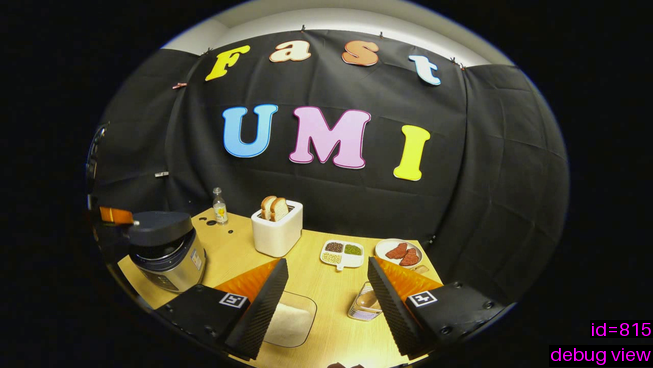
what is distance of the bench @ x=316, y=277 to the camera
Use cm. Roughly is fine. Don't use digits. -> forty-four centimetres
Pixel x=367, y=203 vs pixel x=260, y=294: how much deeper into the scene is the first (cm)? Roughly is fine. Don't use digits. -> seventy-one centimetres
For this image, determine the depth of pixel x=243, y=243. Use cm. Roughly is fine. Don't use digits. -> fifty-four centimetres
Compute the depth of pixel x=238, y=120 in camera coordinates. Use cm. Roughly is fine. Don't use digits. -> sixty-nine centimetres
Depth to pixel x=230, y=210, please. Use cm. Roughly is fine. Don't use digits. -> eighty-one centimetres
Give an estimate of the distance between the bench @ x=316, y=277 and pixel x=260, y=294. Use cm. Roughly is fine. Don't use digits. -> forty-three centimetres
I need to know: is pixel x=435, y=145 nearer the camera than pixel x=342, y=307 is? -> no
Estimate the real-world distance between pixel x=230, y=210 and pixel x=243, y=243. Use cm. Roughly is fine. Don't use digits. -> thirty-six centimetres
